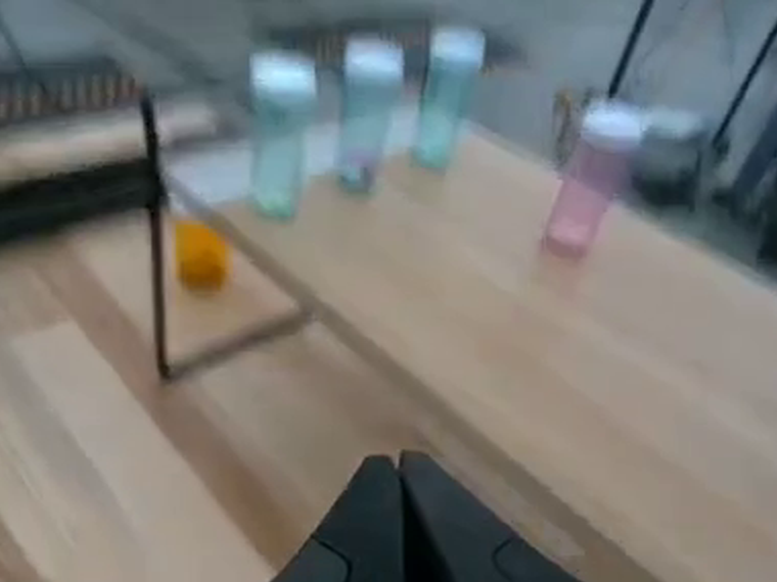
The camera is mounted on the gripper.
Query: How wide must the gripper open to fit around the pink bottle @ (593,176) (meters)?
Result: 0.025
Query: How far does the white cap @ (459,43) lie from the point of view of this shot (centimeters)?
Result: 32.7
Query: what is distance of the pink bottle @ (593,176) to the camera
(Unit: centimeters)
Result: 28.8
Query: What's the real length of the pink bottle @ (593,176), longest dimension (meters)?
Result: 0.069
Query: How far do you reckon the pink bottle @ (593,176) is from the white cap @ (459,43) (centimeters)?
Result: 10.0
